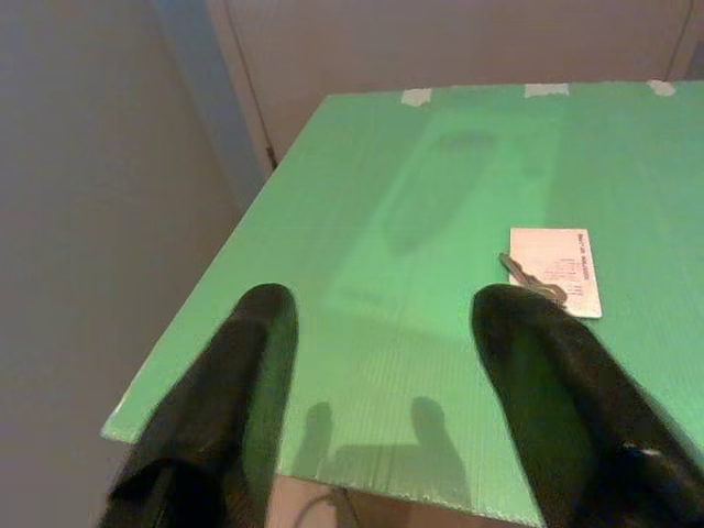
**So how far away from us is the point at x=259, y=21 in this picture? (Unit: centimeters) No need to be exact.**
approx. 85 cm

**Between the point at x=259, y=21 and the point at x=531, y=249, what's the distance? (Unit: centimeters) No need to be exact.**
approx. 78 cm

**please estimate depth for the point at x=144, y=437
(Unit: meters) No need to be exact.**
approx. 0.06 m

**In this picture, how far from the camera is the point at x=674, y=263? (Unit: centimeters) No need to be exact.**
approx. 28 cm

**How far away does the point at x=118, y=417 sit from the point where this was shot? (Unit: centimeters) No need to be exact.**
approx. 26 cm

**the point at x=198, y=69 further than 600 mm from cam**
yep

